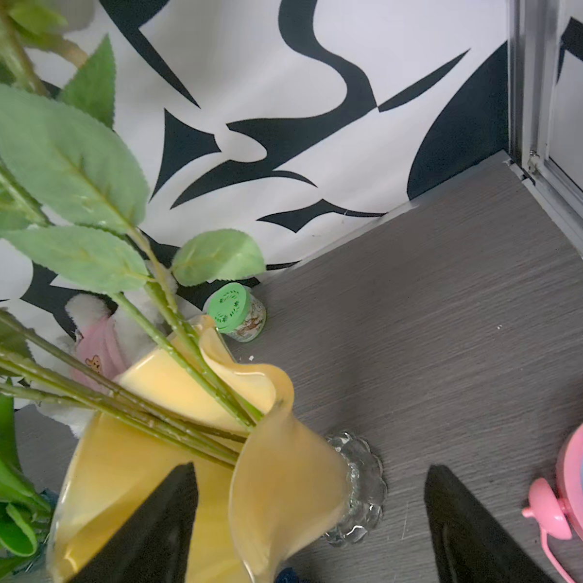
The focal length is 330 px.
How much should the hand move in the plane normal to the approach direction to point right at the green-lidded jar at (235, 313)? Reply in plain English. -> Go 12 centimeters to the left and 13 centimeters down.
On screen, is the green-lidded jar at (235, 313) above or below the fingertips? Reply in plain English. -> The green-lidded jar at (235, 313) appears above the fingertips in the 2D image.
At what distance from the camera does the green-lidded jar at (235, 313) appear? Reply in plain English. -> Maybe 44 centimeters.
